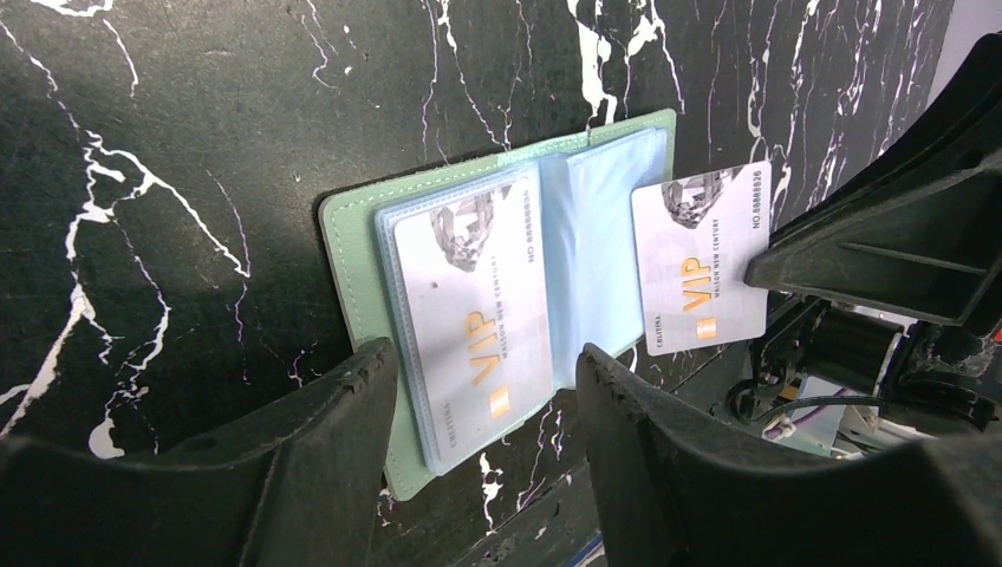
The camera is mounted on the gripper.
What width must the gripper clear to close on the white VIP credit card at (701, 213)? 0.050 m
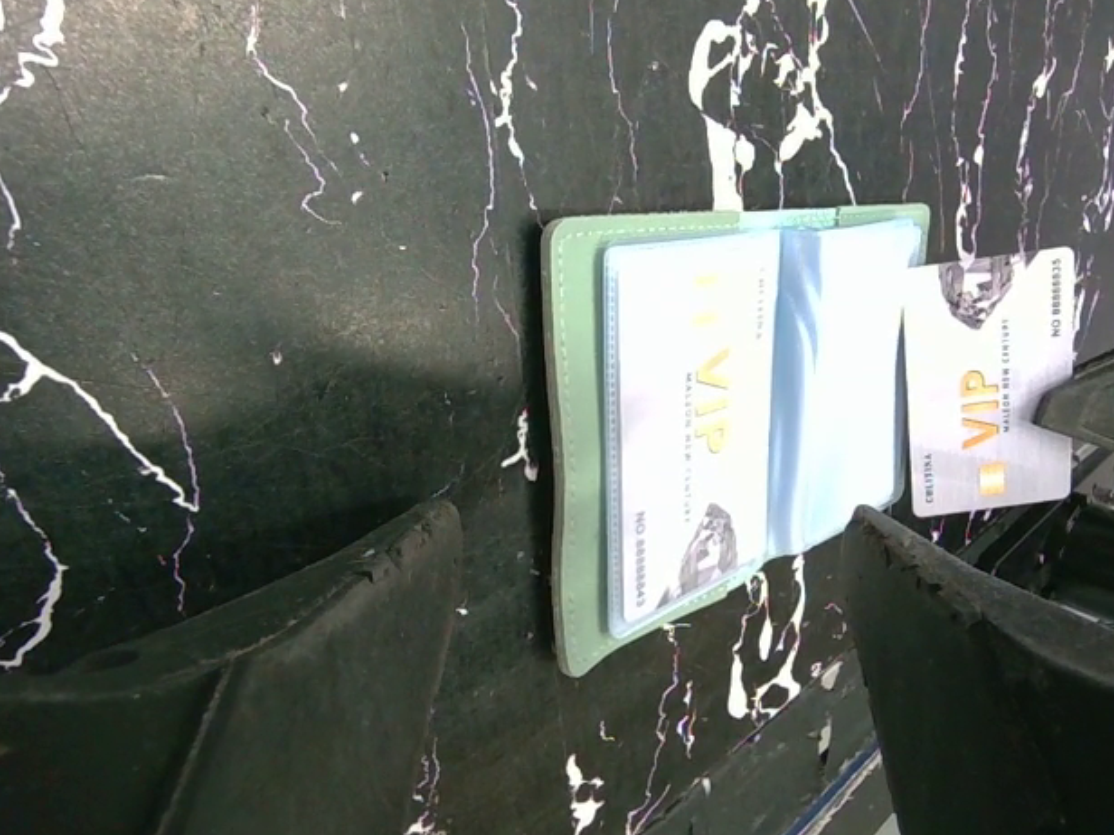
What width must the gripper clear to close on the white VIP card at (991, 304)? 0.050 m
